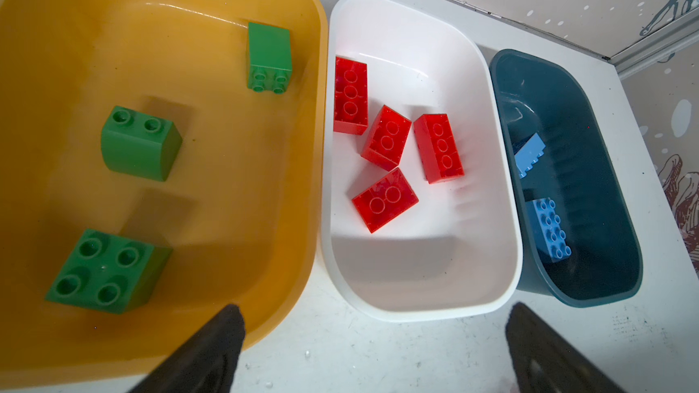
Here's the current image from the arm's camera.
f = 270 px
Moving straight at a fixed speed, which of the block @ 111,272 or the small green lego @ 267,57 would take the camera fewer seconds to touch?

the block

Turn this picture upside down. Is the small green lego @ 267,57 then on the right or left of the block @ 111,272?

left

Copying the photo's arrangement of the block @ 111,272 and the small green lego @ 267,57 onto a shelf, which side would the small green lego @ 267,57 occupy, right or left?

right

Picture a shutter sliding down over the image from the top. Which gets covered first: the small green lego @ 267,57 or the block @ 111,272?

the small green lego

